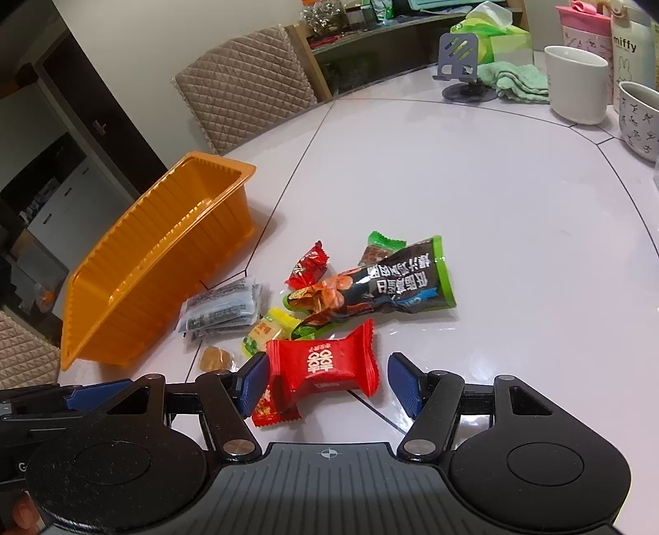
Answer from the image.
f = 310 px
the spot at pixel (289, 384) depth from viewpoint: 7 in
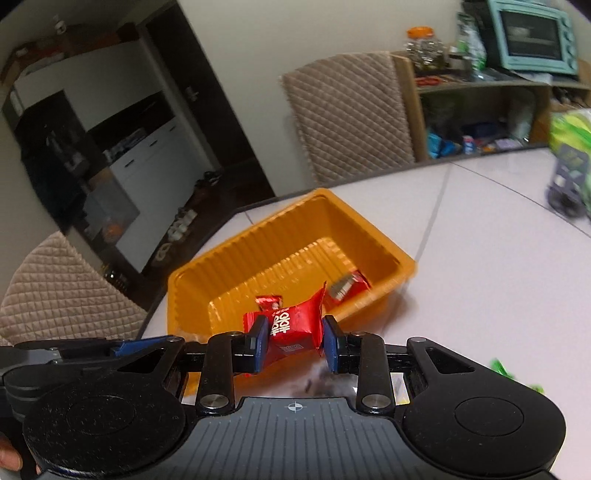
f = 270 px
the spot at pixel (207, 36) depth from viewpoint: 36 in
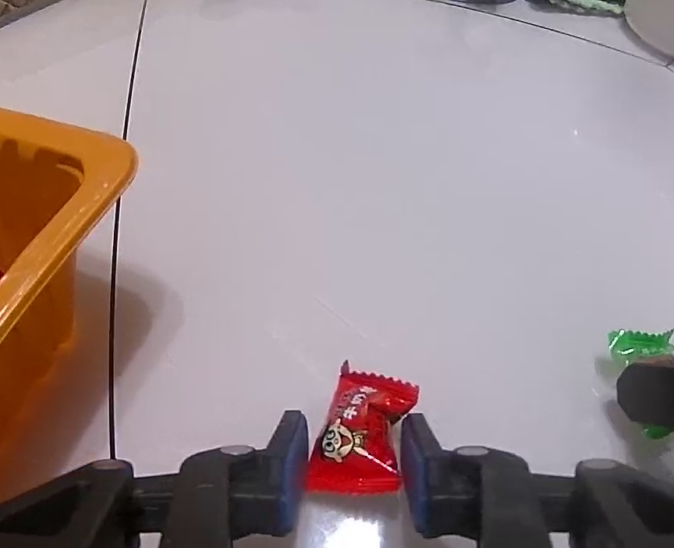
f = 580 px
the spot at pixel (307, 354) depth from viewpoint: 8 in
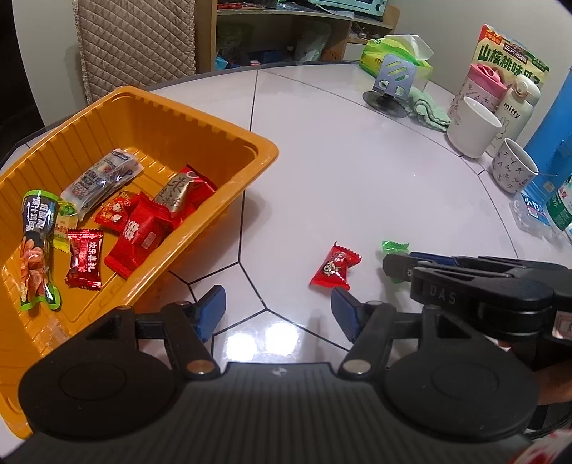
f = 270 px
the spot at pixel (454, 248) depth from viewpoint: 10 in
